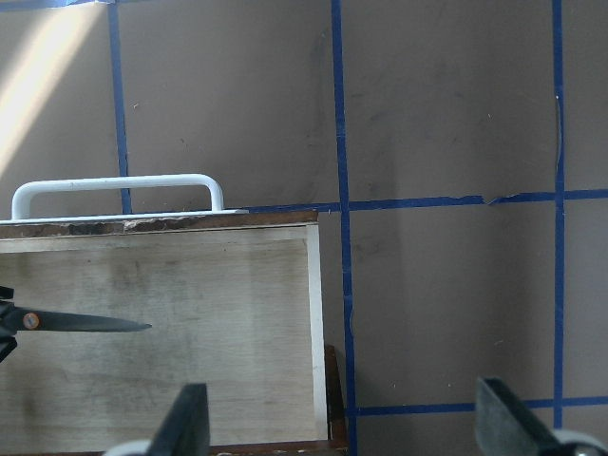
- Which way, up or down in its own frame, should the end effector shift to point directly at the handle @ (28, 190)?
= up
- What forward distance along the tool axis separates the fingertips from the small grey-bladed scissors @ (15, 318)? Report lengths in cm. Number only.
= 13.4
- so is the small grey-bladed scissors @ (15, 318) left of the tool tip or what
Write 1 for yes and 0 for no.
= 1
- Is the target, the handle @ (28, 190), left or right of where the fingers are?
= left
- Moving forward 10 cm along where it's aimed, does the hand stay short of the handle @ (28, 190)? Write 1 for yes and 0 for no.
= 1
